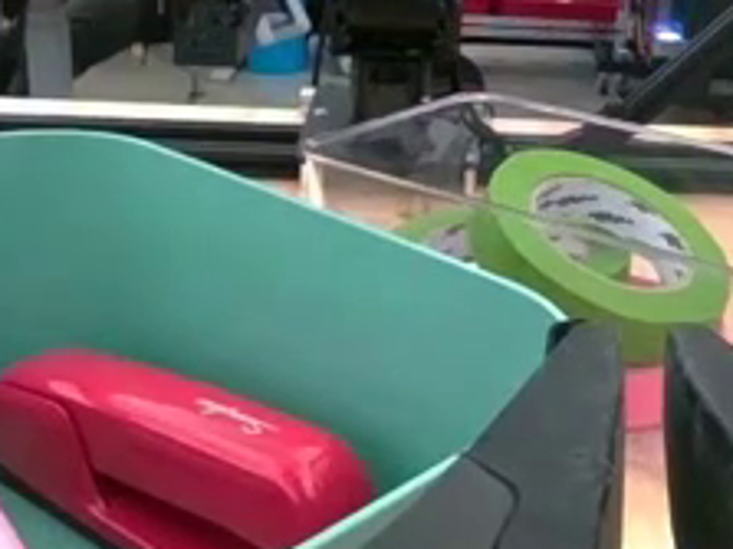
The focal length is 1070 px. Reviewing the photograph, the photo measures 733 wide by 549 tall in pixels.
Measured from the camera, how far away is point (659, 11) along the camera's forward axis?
4.395 meters

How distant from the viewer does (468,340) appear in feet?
1.066

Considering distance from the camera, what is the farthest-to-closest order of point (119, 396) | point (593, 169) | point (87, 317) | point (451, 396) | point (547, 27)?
point (547, 27) > point (593, 169) > point (87, 317) > point (119, 396) > point (451, 396)

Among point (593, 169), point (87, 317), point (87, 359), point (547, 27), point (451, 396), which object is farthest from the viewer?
point (547, 27)

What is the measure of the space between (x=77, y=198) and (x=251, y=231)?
0.090 meters

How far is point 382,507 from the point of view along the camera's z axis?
0.724 feet

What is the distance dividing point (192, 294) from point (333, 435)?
0.350 feet

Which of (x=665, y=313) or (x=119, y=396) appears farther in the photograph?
(x=665, y=313)

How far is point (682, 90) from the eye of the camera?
72.6 cm

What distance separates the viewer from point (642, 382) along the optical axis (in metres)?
0.446

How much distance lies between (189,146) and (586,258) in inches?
16.16

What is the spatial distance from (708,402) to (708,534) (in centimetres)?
1.1

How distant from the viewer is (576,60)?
455.7 centimetres

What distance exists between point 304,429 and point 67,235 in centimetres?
15.3

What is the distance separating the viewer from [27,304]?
17.47 inches

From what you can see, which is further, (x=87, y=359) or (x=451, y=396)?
(x=87, y=359)

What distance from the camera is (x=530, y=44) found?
182.22 inches

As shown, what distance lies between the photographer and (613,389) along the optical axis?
8.7 centimetres

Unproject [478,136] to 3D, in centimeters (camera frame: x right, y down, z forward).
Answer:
(6.5, -7.9, 60.7)

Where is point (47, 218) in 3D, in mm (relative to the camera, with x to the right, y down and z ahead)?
(-121, -23, 440)

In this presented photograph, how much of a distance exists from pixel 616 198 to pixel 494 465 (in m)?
0.455

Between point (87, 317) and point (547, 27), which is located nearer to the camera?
point (87, 317)

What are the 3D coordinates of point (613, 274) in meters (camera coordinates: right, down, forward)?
(0.105, 0.000, 0.442)
